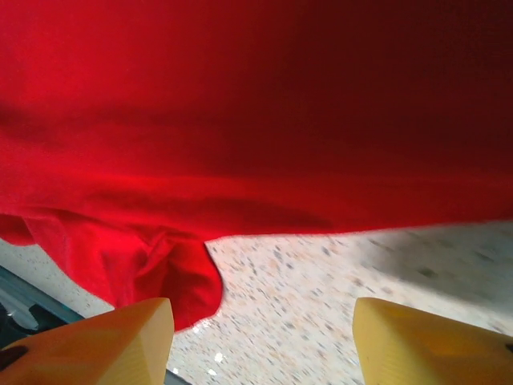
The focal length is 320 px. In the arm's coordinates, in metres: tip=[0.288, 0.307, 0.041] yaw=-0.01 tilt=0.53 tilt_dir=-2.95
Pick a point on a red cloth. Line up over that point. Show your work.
Red cloth: pixel (168, 126)
Spot straight below the gripper: (300, 255)
Error right in the image: about -0.045 m
Error up in the image: about 0.044 m
Image right, in the arm's axes = (cos(yaw), sin(yaw)) = (cos(-0.01), sin(-0.01)) = (1.000, -0.010)
Image up, in the arm's axes = (-sin(yaw), cos(yaw)) = (0.010, 1.000)
Move = error right * image right + error up * image up = -0.045 * (1.000, -0.010) + 0.044 * (0.010, 1.000) = (-0.045, 0.044) m
Target = tip + move = (0.288, 0.307) + (-0.045, 0.044) = (0.243, 0.351) m
Distance to move = sqrt((-0.045)^2 + 0.044^2) = 0.063 m
Lined up to begin with (within 0.02 m)? 0.063 >= 0.02, so no
